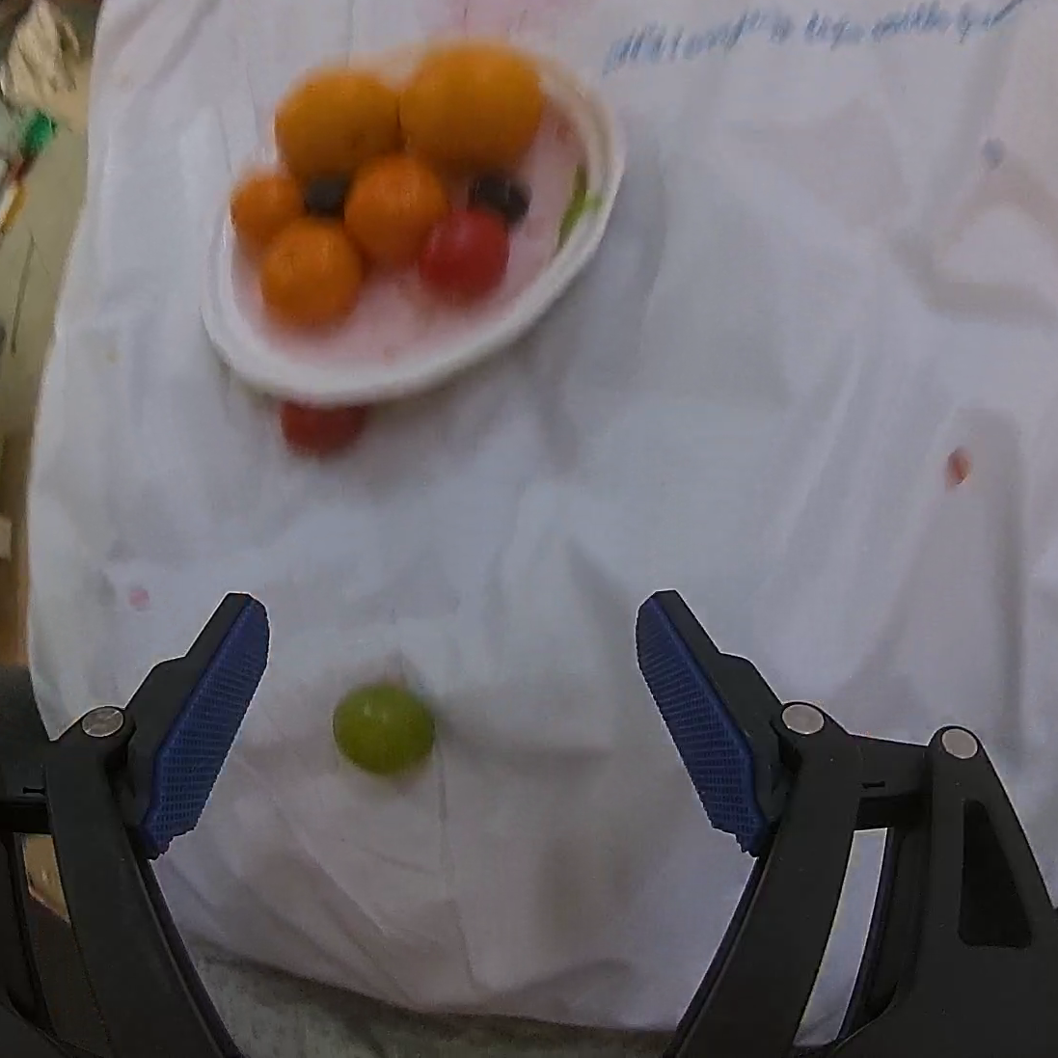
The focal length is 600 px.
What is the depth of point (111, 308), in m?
0.278
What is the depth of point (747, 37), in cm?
19.7
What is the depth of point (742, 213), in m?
0.180
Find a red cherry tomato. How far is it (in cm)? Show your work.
Position in the image: (464, 257)
Edges: (428, 240), (504, 274)
Size in the image = sqrt((504 - 428)^2 + (274 - 240)^2) = 83 px
Physical size ≈ 3.1 cm
Depth = focal length * physical size / size in the image = 600 * 3.1 / 83 = 22.4 cm
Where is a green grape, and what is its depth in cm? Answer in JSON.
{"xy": [382, 725], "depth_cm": 16.6}
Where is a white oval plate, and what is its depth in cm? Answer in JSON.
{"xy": [571, 267], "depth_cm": 19.0}
